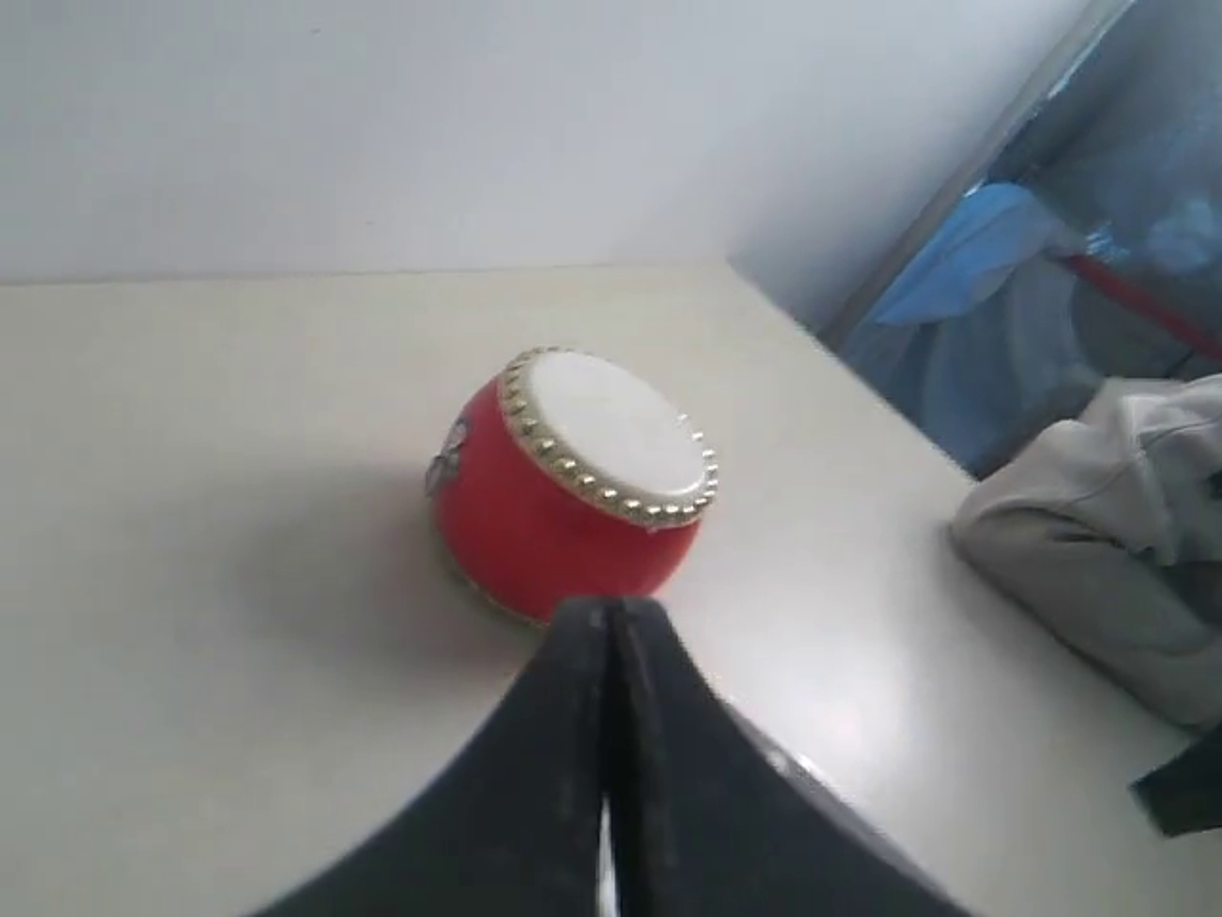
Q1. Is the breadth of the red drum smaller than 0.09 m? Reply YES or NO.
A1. NO

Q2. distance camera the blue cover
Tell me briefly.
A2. The blue cover sits about 1.99 m away.

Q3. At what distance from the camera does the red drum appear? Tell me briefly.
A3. I'd estimate 0.42 m.

